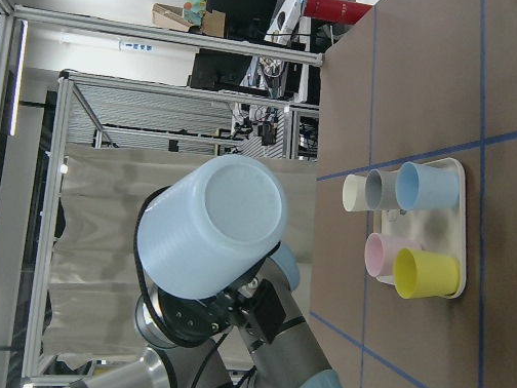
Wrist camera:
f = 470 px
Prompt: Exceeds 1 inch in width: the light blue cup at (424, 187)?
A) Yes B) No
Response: A)

